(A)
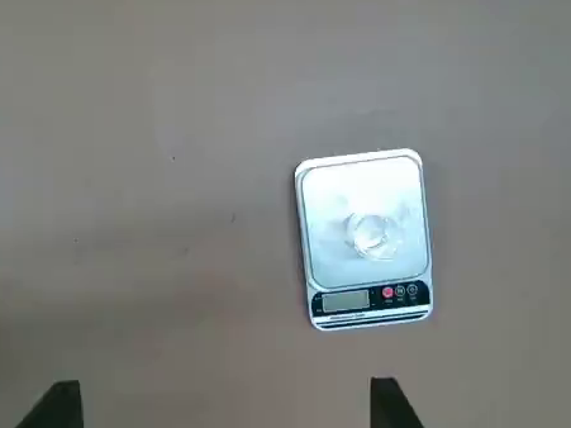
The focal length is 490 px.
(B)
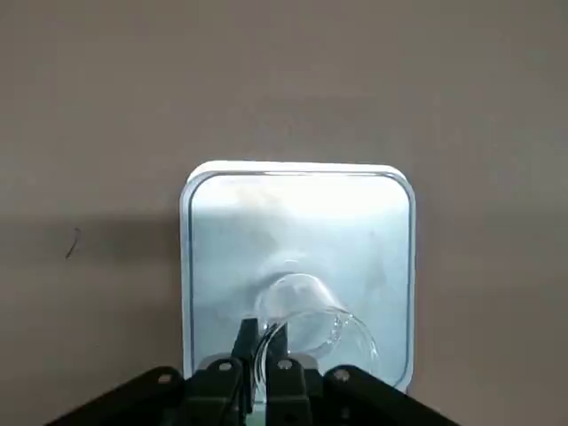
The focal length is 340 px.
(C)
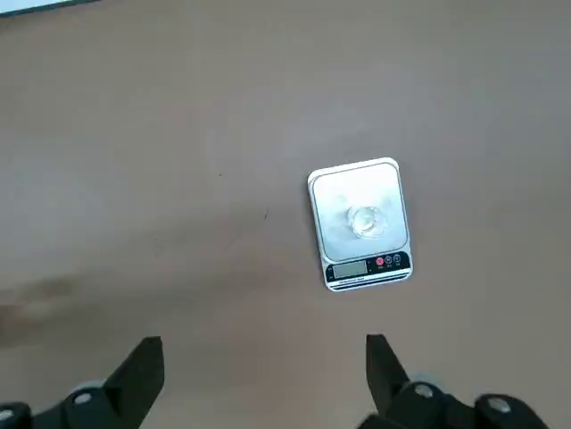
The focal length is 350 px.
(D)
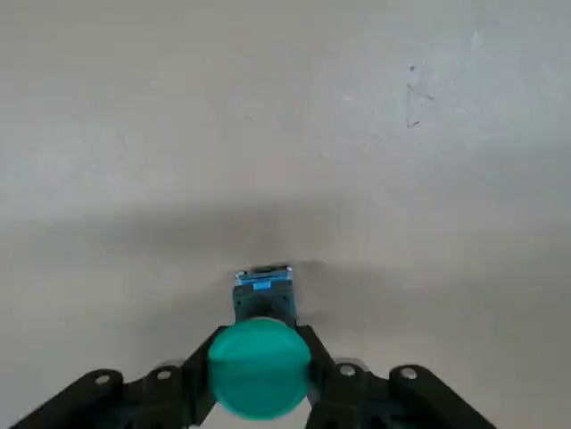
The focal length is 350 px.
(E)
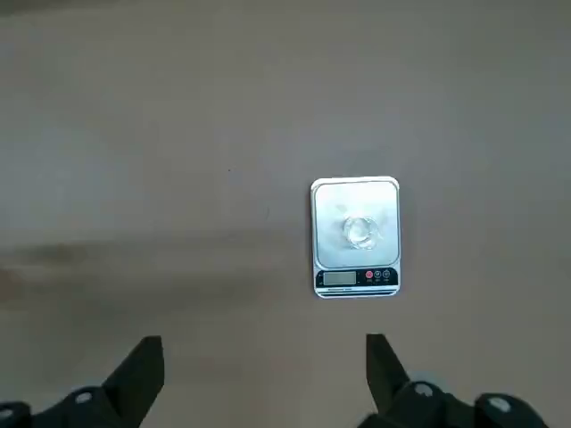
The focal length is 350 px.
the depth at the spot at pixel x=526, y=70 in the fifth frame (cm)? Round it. It's about 58 cm away.
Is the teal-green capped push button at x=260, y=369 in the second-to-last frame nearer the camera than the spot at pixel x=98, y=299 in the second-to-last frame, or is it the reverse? Should be the teal-green capped push button at x=260, y=369 in the second-to-last frame.
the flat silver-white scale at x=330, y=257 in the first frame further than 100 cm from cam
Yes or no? no
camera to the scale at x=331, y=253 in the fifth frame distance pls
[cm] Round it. Somewhere near 58 cm.
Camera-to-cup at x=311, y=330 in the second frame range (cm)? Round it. Roughly 20 cm from the viewpoint.
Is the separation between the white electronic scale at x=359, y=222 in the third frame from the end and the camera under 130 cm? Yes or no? yes
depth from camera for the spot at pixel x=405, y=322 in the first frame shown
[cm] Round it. Depth: 61 cm.
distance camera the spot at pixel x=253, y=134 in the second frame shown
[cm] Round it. Estimated at 23 cm.
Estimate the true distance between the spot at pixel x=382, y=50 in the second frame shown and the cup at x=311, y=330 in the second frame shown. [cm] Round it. My estimate is 20 cm.
